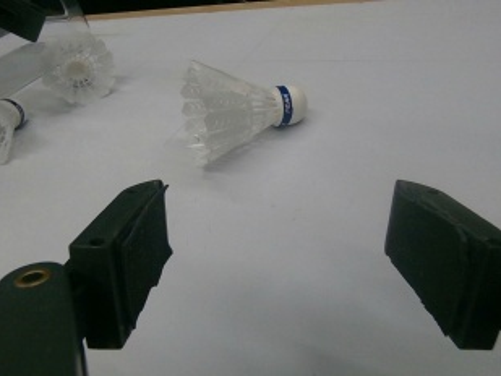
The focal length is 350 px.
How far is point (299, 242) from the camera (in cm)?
16.6
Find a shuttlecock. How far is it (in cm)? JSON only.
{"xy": [78, 59], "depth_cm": 31.7}
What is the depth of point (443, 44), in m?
0.288
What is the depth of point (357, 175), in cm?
19.1
